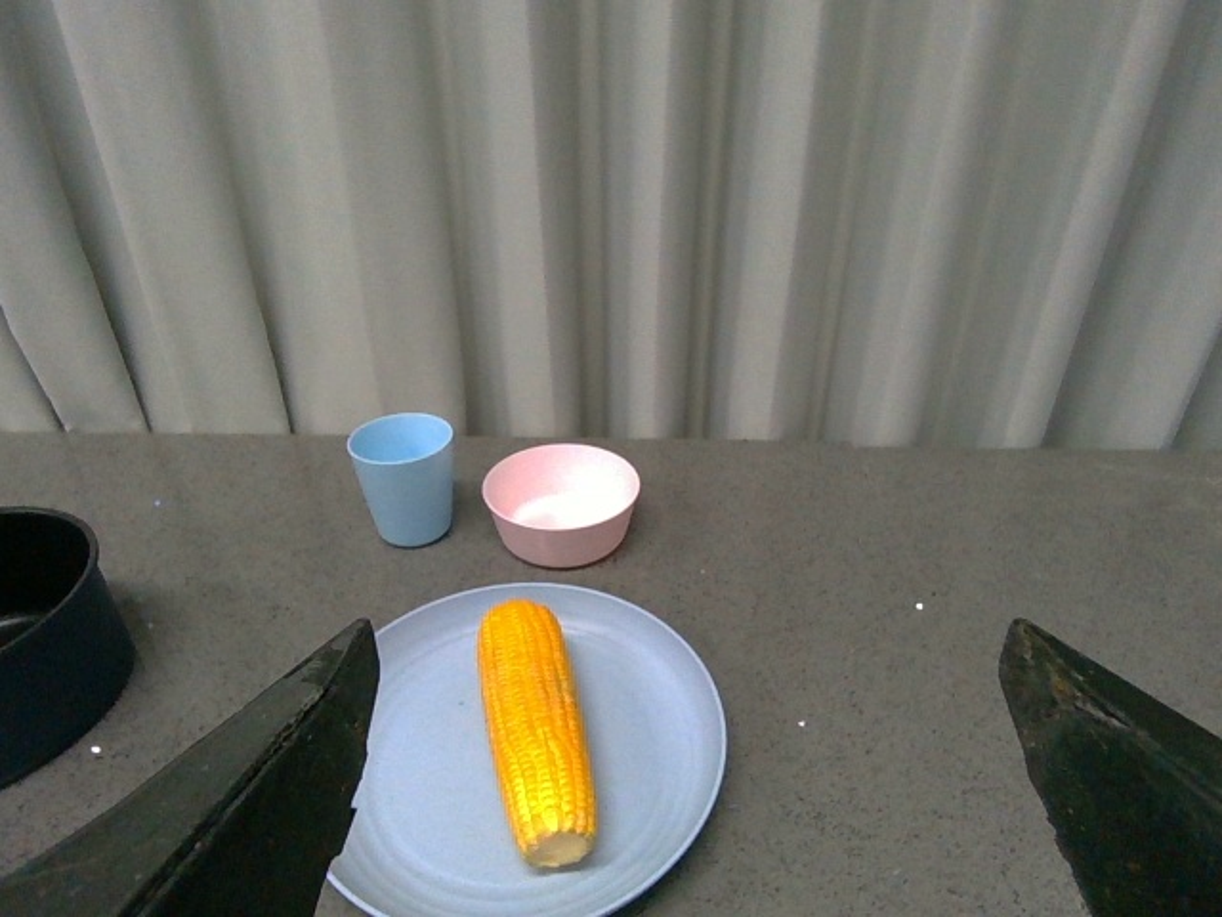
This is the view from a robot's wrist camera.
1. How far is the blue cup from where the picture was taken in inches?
~22 in
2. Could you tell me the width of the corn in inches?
~2 in
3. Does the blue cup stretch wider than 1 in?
yes
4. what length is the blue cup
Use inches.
~4 in
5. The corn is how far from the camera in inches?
~15 in
